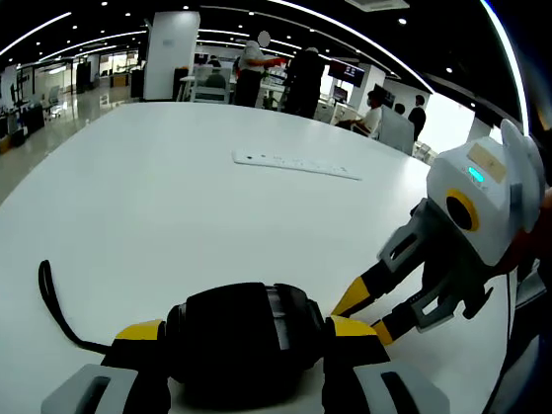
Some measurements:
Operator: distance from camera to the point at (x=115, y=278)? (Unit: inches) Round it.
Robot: 5
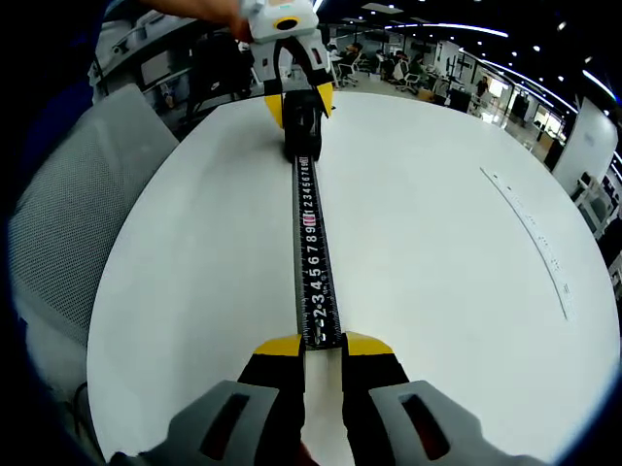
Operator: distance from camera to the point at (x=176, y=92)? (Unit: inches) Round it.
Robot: 35
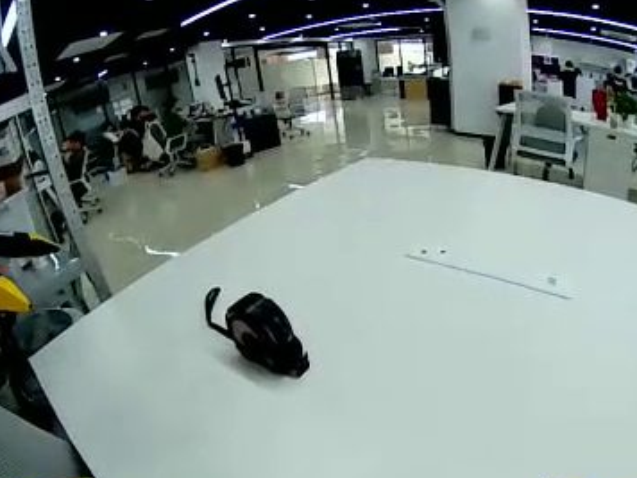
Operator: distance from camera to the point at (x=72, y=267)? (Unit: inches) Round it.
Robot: 39
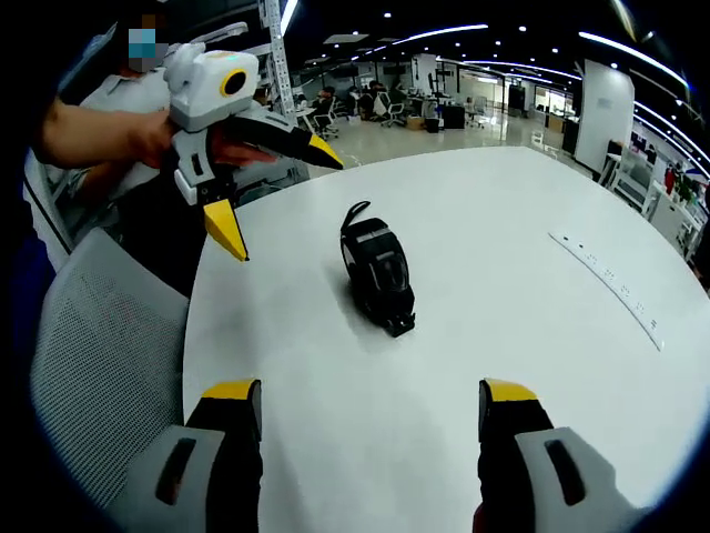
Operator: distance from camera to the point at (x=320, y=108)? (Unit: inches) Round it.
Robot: 138
